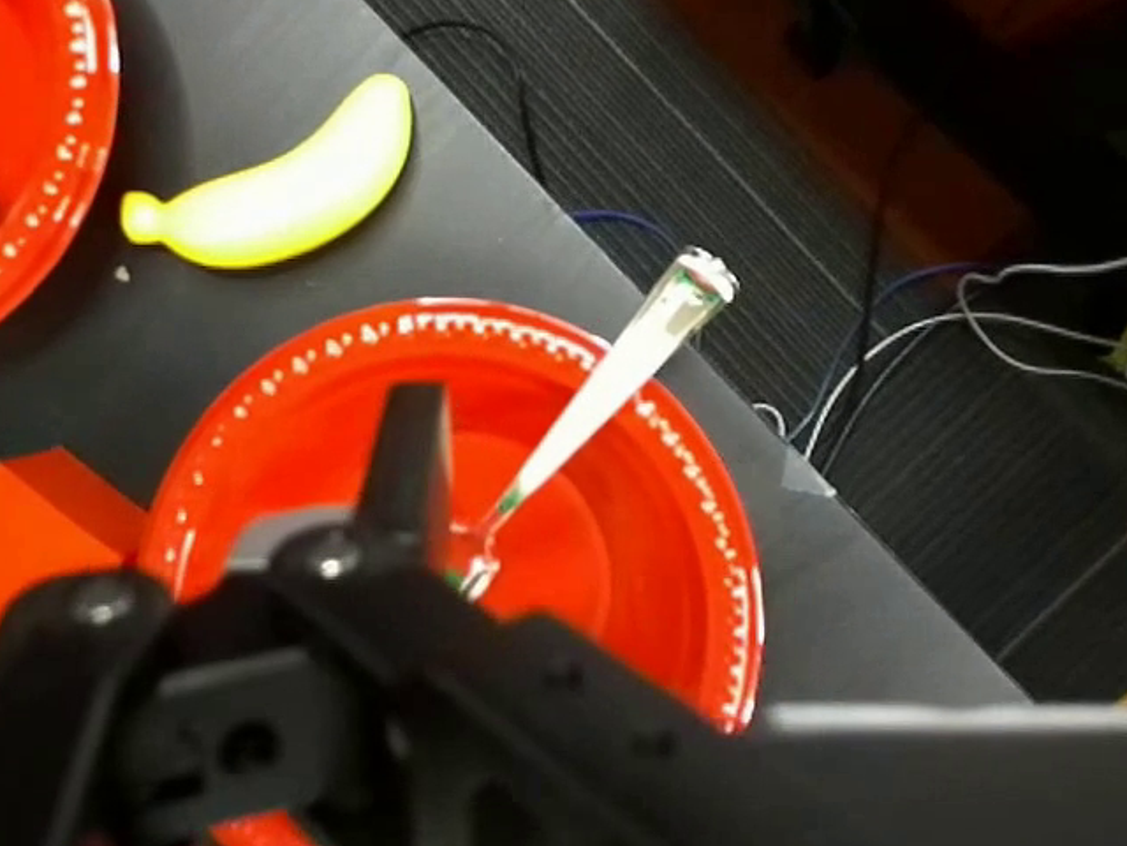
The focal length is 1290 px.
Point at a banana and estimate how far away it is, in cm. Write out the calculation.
Pixel: (287, 191)
Endpoints: (167, 247), (414, 129)
Size in the image = √((414 − 167)² + (247 − 129)²) = 274 px
Physical size ≈ 8.5 cm
Depth = focal length × physical size / size in the image = 1290 × 8.5 / 274 = 40.0 cm
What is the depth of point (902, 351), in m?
1.183
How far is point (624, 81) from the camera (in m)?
1.201
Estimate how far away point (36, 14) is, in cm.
39.6
